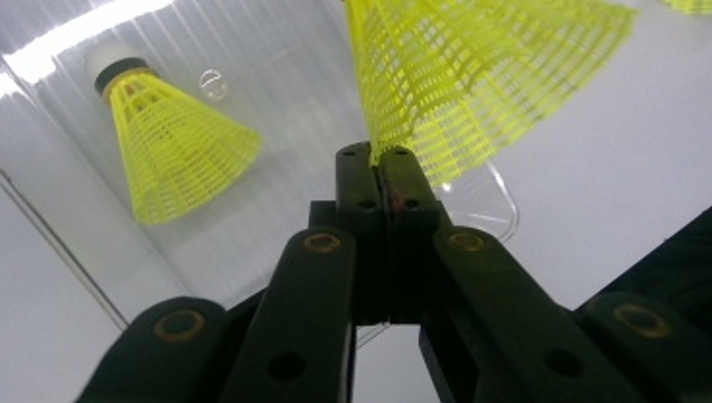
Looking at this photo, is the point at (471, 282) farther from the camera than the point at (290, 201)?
No.

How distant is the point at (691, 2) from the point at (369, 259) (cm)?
31.7 cm.

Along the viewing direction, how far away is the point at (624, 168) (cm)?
28.3 cm.

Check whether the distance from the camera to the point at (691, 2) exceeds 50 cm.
No.

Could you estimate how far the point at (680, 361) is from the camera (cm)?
5.6 cm.

